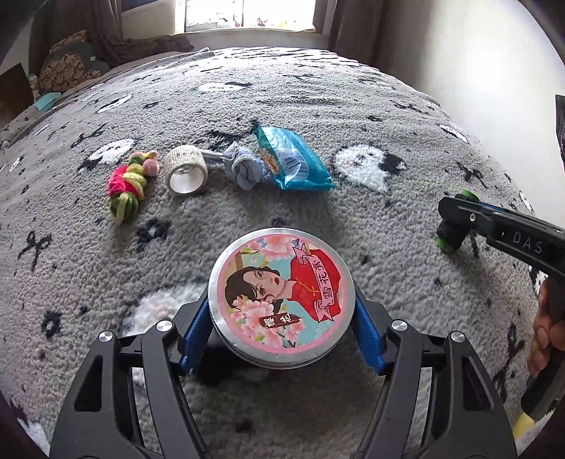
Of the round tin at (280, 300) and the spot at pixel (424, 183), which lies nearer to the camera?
That's the round tin at (280, 300).

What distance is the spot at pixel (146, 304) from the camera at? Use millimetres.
I'd say 105 mm.

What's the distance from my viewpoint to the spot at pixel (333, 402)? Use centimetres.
The depth is 8.3 cm.

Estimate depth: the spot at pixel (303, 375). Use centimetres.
It's about 9.3 cm away.

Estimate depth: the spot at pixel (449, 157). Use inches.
Close to 10.0 in.

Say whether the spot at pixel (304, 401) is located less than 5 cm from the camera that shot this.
no

